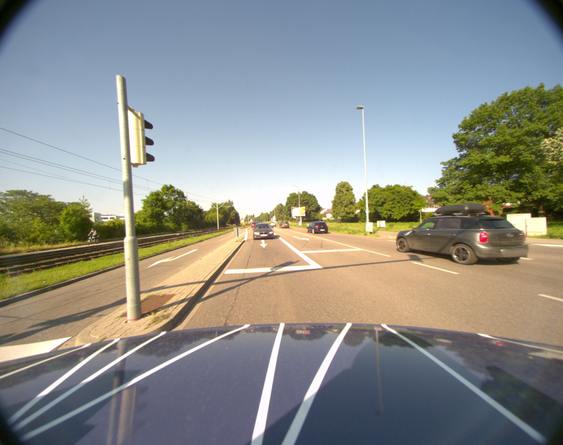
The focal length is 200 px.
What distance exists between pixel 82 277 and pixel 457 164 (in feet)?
176

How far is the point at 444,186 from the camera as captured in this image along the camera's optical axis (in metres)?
41.1

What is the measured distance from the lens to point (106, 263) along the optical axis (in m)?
9.11

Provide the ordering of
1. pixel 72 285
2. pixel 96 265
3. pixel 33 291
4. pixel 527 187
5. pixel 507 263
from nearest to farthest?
pixel 507 263 → pixel 33 291 → pixel 72 285 → pixel 96 265 → pixel 527 187

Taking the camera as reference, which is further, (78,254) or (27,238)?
(27,238)

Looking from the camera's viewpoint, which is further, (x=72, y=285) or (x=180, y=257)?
(x=180, y=257)

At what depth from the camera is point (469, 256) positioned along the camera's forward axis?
6053 mm

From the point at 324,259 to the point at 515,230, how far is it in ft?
17.9

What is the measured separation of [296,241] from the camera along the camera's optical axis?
592 inches

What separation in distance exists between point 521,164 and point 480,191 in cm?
657

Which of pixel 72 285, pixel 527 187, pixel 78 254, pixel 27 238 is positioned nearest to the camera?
pixel 72 285

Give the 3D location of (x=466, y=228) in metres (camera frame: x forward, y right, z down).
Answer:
(6.19, 5.75, 0.12)

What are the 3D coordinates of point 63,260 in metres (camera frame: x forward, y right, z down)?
(12.29, -13.64, 2.25)

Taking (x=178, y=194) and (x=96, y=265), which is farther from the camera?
(x=178, y=194)

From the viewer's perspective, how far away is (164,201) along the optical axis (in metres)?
46.3

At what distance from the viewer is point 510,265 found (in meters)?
5.01

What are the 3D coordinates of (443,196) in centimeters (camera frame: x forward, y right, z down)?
(3734, 3034, -536)

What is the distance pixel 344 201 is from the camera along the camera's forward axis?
68.4 meters

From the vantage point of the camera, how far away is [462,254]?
6276mm

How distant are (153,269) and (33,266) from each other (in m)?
7.88

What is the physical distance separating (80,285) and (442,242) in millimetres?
12077

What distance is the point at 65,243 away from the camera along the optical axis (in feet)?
69.5

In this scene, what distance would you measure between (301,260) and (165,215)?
1728 inches
